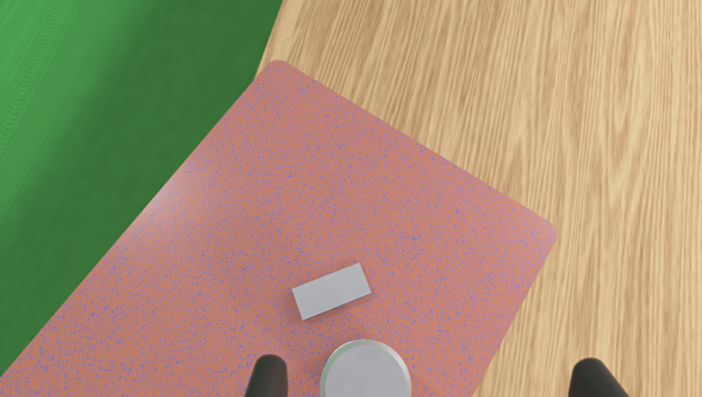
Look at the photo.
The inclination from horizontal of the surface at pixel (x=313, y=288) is 0 degrees.
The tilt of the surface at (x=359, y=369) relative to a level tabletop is 0 degrees.
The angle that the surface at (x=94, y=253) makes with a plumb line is 0 degrees.
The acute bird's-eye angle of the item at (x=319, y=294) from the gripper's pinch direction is 22 degrees.
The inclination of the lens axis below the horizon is 72 degrees.
